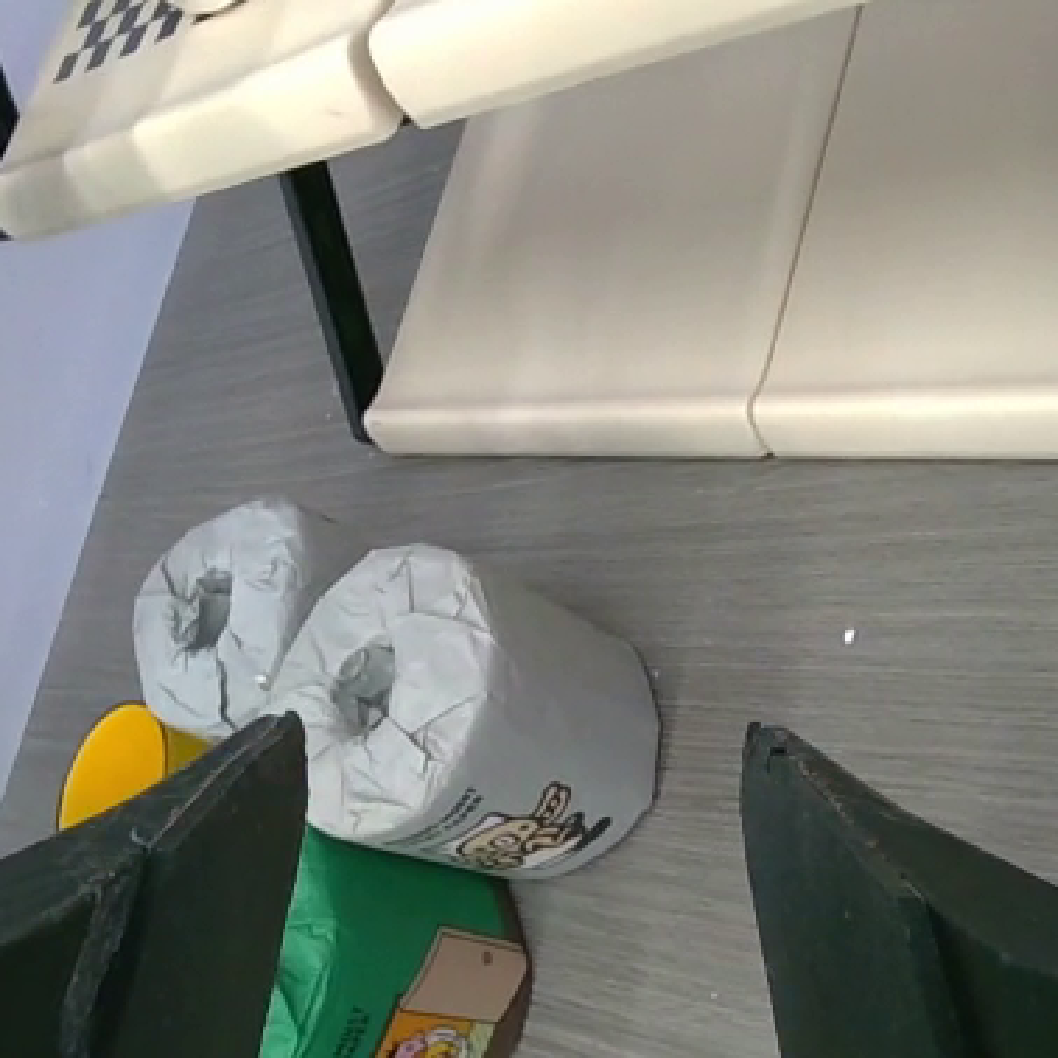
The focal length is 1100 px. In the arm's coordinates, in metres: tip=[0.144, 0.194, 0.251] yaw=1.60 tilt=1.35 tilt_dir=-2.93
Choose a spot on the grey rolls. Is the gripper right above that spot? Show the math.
Grey rolls: pixel (222, 608)
Where the gripper would land: (1036, 945)
Error right in the picture ≈ -0.261 m
Error up in the picture ≈ 0.140 m
Picture right, in the arm's axes = (cos(yaw), sin(yaw)) = (cos(1.60), sin(1.60)) = (-0.029, 1.000)
Picture up, in the arm's axes = (-sin(yaw), cos(yaw)) = (-1.000, -0.029)
Move = error right · picture right + error up · picture up = -0.261 · (-0.029, 1.000) + 0.140 · (-1.000, -0.029) = (-0.132, -0.265) m
Target = tip + move = (0.144, 0.194) + (-0.132, -0.265) = (0.012, -0.071) m
Length of the move = √((-0.132)² + (-0.265)²) = 0.296 m
Lined up (within 0.02 m)? 0.296 ≥ 0.02, so no
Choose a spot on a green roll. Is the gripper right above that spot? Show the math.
Green roll: pixel (379, 992)
Where the gripper would land: (1036, 945)
Error right in the picture ≈ -0.185 m
Error up in the picture ≈ -0.010 m
Picture right, in the arm's axes = (cos(yaw), sin(yaw)) = (cos(1.60), sin(1.60)) = (-0.029, 1.000)
Picture up, in the arm's axes = (-sin(yaw), cos(yaw)) = (-1.000, -0.029)
Move = error right · picture right + error up · picture up = -0.185 · (-0.029, 1.000) + (-0.010) · (-1.000, -0.029) = (0.015, -0.185) m
Target = tip + move = (0.144, 0.194) + (0.015, -0.185) = (0.159, 0.009) m
Length of the move = √(0.015² + (-0.185)²) = 0.186 m
Lined up (within 0.02 m)? 0.186 ≥ 0.02, so no
